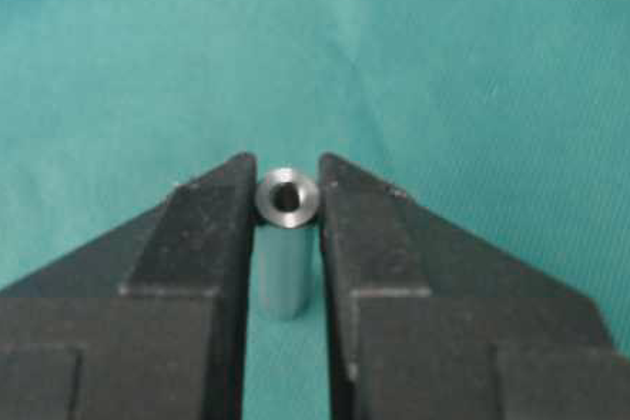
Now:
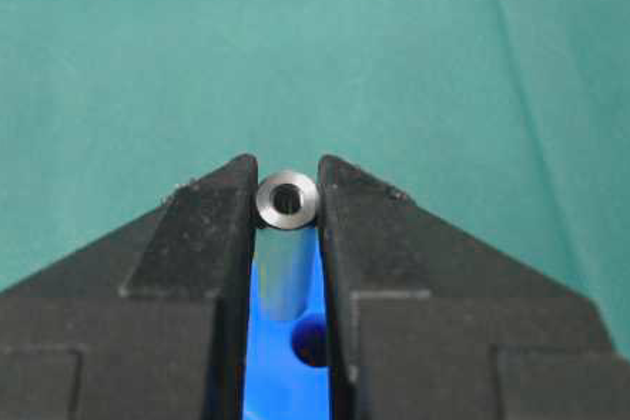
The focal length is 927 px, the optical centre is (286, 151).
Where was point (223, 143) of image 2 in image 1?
out of view
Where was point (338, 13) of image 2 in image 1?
out of view
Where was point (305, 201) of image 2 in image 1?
moved
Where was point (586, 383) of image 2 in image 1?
on the gripper
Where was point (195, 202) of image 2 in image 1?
on the gripper
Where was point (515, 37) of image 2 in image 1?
out of view
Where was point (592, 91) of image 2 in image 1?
out of view
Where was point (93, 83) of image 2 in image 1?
out of view
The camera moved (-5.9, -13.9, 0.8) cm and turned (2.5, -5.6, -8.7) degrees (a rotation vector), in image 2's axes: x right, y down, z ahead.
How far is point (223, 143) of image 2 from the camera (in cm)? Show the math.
In image 1: out of view, so can't triangulate
Depth ≈ 30.0 cm
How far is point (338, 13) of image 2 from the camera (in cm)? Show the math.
In image 1: out of view, so can't triangulate
Depth ≈ 32.6 cm
